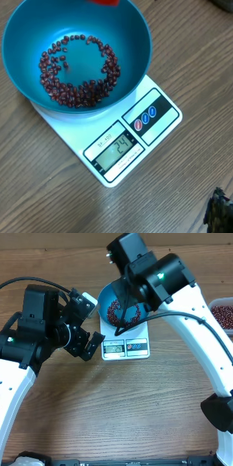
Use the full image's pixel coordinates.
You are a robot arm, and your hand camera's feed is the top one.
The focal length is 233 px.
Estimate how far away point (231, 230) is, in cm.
8.0
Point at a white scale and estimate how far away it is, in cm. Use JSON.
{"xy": [152, 115], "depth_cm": 32.5}
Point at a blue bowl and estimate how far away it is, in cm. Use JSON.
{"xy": [23, 44], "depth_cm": 28.7}
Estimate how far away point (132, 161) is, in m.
0.31
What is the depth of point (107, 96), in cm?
30.5
